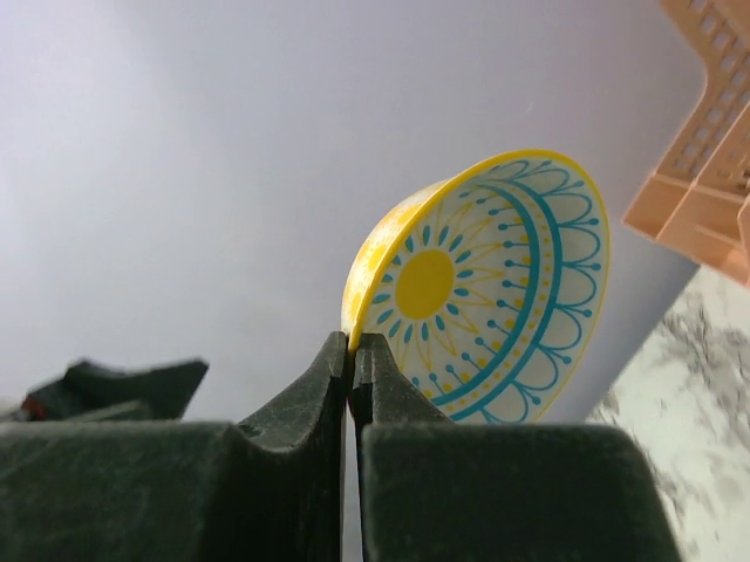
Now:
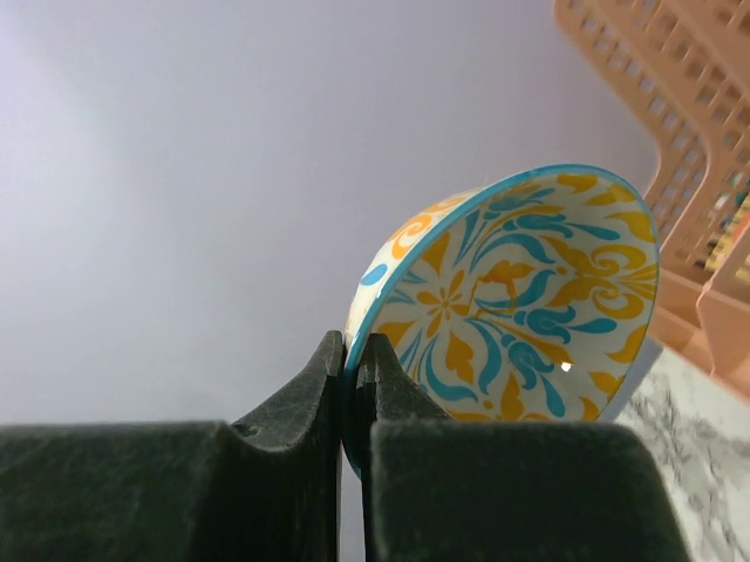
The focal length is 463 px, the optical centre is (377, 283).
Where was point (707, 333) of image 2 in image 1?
[745, 244]
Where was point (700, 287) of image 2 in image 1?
[742, 199]
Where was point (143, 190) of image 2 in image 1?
[199, 122]
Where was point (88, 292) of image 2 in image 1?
[150, 222]
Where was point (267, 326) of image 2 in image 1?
[318, 252]
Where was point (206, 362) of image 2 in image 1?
[261, 287]
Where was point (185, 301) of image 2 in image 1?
[241, 229]
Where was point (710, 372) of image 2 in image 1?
[746, 283]
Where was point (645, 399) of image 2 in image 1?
[677, 317]
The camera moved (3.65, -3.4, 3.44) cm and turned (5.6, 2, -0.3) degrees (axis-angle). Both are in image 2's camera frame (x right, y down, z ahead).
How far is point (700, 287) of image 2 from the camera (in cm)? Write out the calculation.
In image 1: (742, 199)
Lens distortion: small
With the camera's turn undone = (742, 199) rotated by (-5.6, -2, 0.3) degrees = (713, 248)
Shift in y = 248 − 287 = -39 px
Pixels from centre = 248 − 283 = -35 px
Depth = (focal length × move down − pixels from centre × move ahead) ÷ shift = (463 × (-3.4) − (-35) × 3.44) ÷ (-39) = (-1574.2 − (-120.4)) ÷ (-39) = -1453.8 ÷ (-39) = 37.3 cm
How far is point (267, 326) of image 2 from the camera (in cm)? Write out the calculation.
In image 1: (318, 252)
Lens distortion: small
With the camera's turn undone = (318, 252) rotated by (-5.6, -2, 0.3) degrees = (302, 297)
Shift in x = 302 − 267 = 35 px
Pixels from centre = 302 − 377 = -75 px
Depth = (focal length × move right − pixels from centre × move ahead) ÷ shift = (463 × 3.65 − (-75) × 3.44) ÷ 35 = (1689.95 − (-258)) ÷ 35 = 1947.95 ÷ 35 = 55.7 cm
